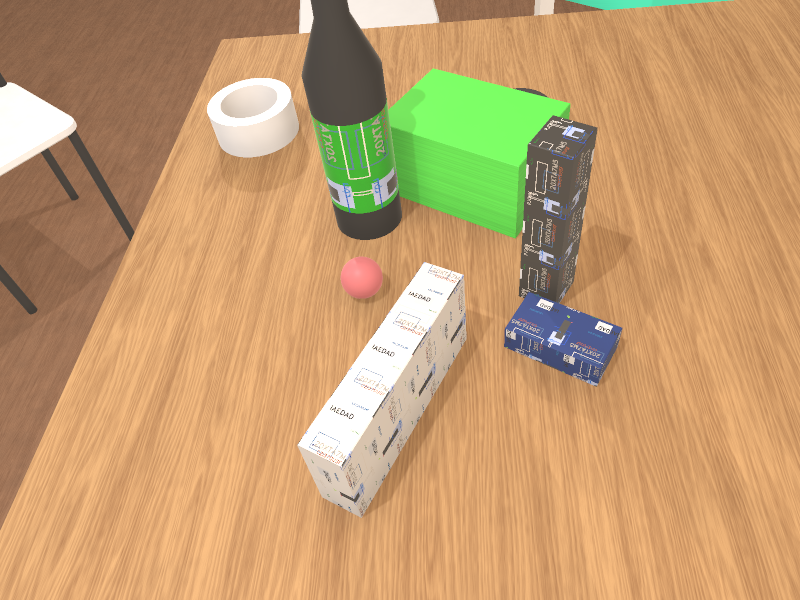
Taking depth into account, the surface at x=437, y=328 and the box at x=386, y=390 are 0.078 metres apart.
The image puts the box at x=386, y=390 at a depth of 0.474 metres.
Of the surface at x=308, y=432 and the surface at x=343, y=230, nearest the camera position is the surface at x=308, y=432.
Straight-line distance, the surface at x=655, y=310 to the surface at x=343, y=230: 0.338 metres.
